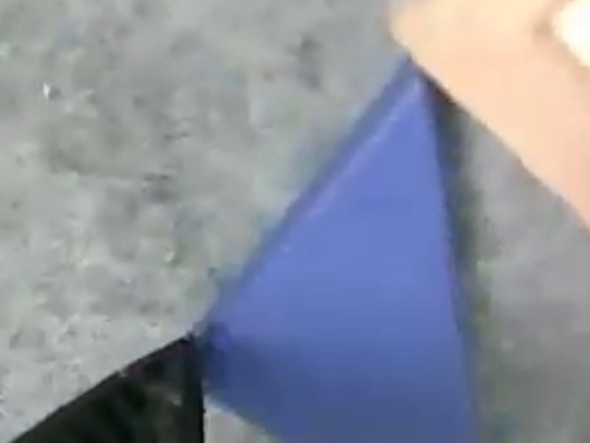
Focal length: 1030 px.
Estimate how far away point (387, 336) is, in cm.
11.9
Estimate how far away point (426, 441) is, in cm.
12.7
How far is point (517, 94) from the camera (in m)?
0.10
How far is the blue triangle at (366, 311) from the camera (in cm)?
12.4
